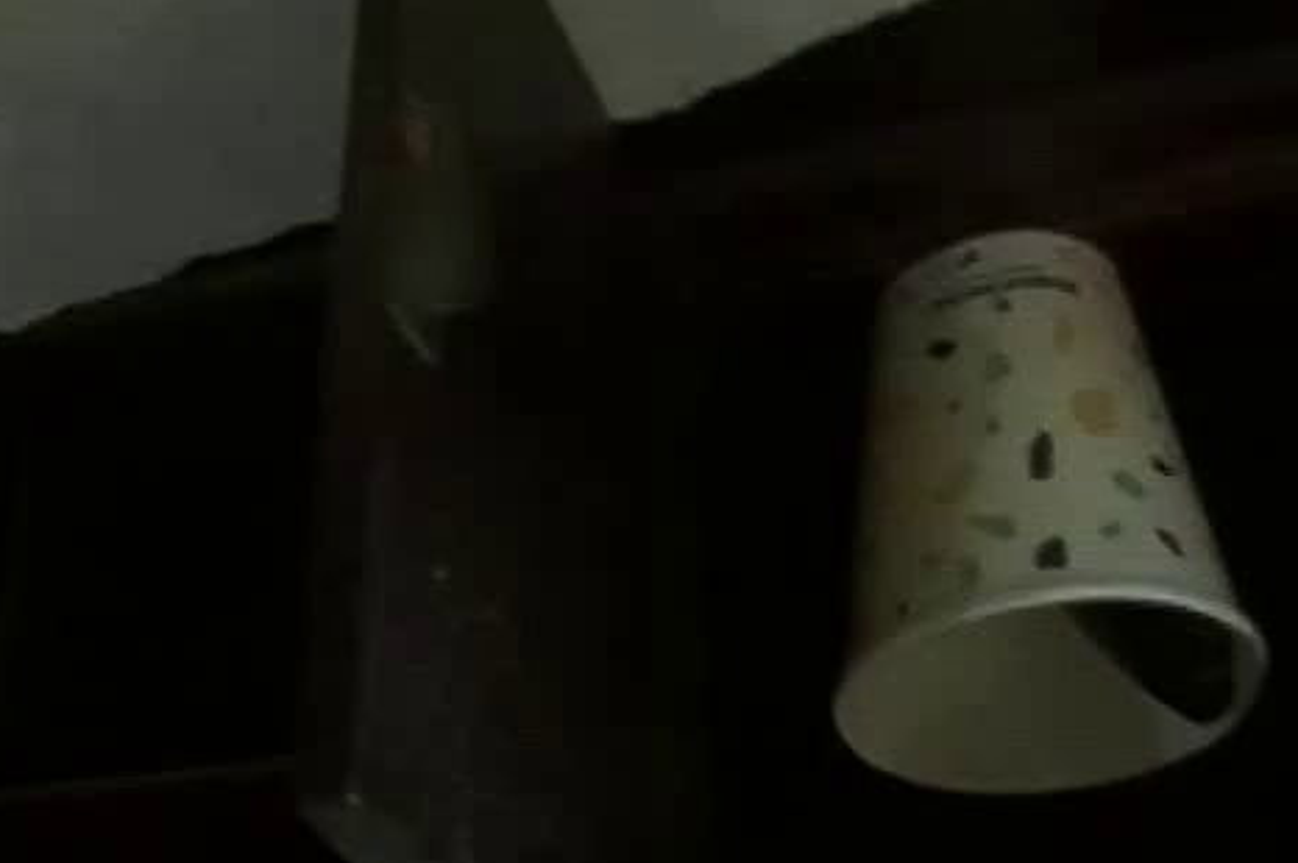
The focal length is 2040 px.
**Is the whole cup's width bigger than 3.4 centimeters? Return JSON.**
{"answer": true}

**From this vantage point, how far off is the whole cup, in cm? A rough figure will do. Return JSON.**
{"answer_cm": 43}

